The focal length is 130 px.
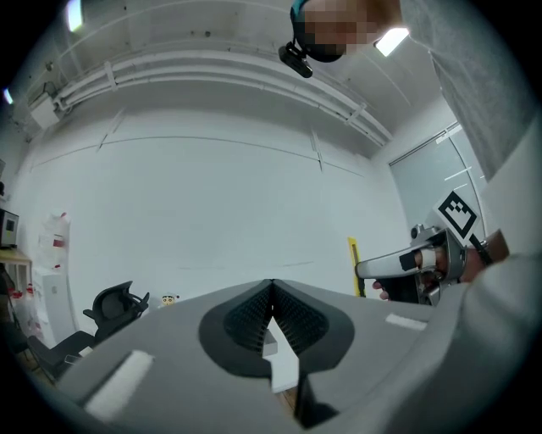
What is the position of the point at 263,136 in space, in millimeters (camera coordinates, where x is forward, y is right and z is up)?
(1174, -69, 818)

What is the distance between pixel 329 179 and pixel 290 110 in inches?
45.03

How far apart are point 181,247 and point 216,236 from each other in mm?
248

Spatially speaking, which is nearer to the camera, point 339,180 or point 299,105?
point 339,180

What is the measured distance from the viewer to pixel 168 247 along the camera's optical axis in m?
0.702

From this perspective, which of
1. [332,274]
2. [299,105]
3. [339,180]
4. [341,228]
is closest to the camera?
[332,274]

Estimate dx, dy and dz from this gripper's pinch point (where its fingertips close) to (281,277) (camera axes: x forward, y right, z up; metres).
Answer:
(0.761, 0.072, -0.386)

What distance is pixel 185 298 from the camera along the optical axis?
2.140 feet

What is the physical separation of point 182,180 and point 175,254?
54.4 cm

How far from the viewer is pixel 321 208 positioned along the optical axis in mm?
1147

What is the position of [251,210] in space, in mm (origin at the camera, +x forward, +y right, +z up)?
(942, -139, 48)

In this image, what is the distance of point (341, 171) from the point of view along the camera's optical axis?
1.400 meters

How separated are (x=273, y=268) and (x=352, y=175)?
4.940 ft

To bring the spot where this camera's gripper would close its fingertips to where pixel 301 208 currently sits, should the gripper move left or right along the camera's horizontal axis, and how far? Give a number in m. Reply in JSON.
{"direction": "right", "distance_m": 0.261}

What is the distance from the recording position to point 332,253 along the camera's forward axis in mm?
1061

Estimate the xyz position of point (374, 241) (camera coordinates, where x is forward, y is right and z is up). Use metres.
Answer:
(1.294, 1.272, -0.294)

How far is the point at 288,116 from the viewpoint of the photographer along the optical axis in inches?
55.18

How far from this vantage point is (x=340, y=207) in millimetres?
1228

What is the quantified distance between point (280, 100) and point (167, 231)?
2123 mm

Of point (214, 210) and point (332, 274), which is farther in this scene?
point (332, 274)

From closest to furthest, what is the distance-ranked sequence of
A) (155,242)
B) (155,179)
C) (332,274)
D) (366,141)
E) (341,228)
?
(155,242) → (155,179) → (332,274) → (341,228) → (366,141)

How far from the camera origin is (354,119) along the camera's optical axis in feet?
4.027

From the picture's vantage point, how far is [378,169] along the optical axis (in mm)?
1688

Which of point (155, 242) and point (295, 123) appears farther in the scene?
point (295, 123)

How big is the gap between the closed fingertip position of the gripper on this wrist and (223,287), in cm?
82.0

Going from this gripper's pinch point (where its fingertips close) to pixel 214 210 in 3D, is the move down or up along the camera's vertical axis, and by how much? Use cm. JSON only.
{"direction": "up", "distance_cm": 9.9}

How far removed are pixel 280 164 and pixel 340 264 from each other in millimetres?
1088
